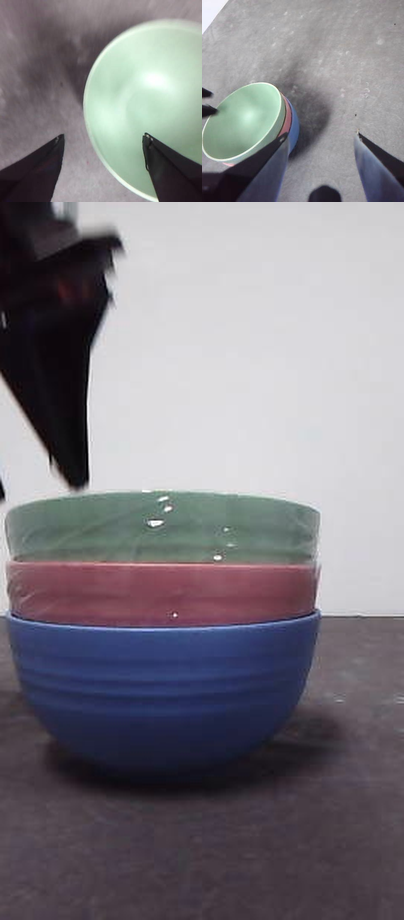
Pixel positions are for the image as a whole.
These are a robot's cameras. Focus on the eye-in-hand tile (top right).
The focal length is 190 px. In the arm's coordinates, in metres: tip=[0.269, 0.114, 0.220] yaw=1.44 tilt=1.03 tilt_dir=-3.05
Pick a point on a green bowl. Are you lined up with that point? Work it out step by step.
Green bowl: at (243, 122)
Spot straight below the gripper: (366, 192)
Error right in the image ≈ -0.216 m
Error up in the image ≈ 0.126 m
Image right, in the arm's axes = (cos(yaw), sin(yaw)) = (cos(1.44), sin(1.44)) = (0.130, 0.991)
Image up, in the arm's axes = (-sin(yaw), cos(yaw)) = (-0.991, 0.130)
Move = error right · image right + error up · image up = -0.216 · (0.130, 0.991) + 0.126 · (-0.991, 0.130) = (-0.153, -0.198) m
Target = tip + move = (0.269, 0.114) + (-0.153, -0.198) = (0.116, -0.084) m
Distance to move = √((-0.153)² + (-0.198)²) = 0.250 m
Lined up (within 0.02 m)? 0.250 ≥ 0.02, so no
